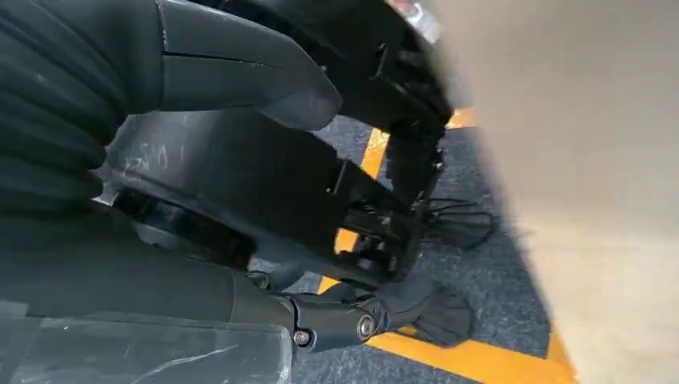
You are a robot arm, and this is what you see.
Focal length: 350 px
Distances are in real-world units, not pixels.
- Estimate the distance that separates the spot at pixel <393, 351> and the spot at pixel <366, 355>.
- Around 6.1 cm.
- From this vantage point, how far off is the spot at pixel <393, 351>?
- Around 68.5 cm.
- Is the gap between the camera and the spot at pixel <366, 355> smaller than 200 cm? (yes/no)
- Yes.
